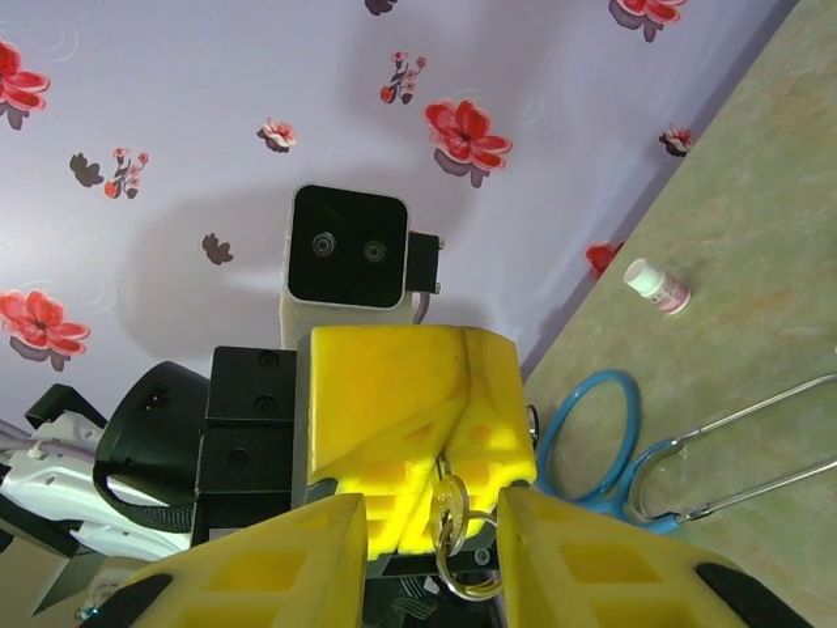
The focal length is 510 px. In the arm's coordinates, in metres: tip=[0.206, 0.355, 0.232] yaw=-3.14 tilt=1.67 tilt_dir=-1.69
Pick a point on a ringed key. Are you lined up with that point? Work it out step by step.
Ringed key: at (454, 512)
Spot straight below the gripper: (458, 530)
Error right in the picture: about 0.000 m
Error up in the picture: about 0.005 m
Picture right, in the arm's axes = (cos(yaw), sin(yaw)) = (cos(-3.14), sin(-3.14)) = (-1.000, -0.002)
Picture up, in the arm's axes = (-sin(yaw), cos(yaw)) = (0.002, -1.000)
Move = error right * picture right + error up * picture up = 0.000 * (-1.000, -0.002) + 0.005 * (0.002, -1.000) = (0.000, -0.005) m
New position = tip + move = (0.206, 0.355) + (0.000, -0.005) = (0.206, 0.350) m
Length of the move = sqrt(0.000^2 + (-0.005)^2) = 0.005 m
Lined up (within 0.02 m)? 0.005 < 0.02, so yes
